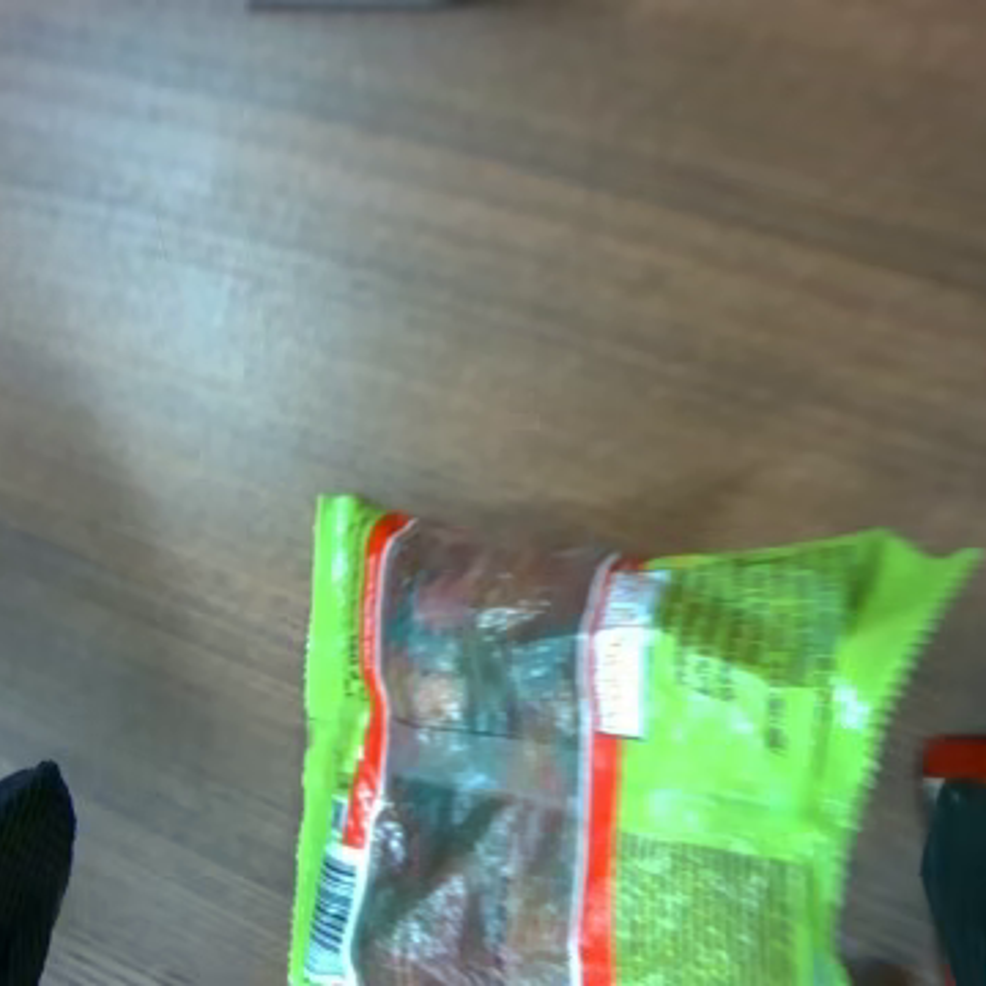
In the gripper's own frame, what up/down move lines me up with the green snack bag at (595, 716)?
Down by 5.6 cm

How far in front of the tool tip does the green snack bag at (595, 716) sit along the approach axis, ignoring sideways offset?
8.6 cm

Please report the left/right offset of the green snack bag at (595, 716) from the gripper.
Right by 2.1 cm

